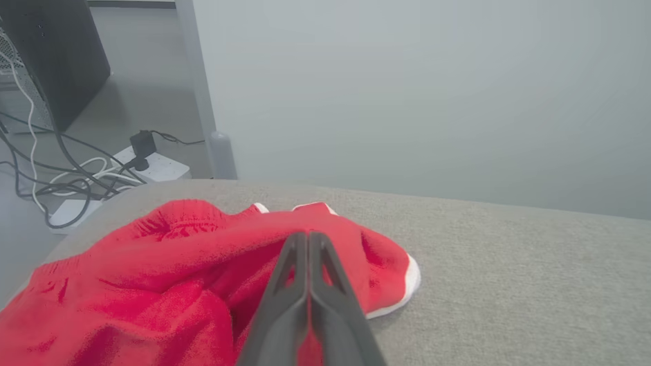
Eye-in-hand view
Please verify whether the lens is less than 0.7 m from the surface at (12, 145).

nope

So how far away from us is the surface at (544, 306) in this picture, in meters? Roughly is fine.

0.21 m

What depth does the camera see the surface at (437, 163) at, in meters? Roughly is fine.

0.61 m

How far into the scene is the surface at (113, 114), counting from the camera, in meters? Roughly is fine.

1.30 m

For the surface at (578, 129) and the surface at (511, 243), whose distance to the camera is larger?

the surface at (578, 129)

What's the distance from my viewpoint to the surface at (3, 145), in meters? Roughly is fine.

1.10 m

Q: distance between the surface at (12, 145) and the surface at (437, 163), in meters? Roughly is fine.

1.32 m

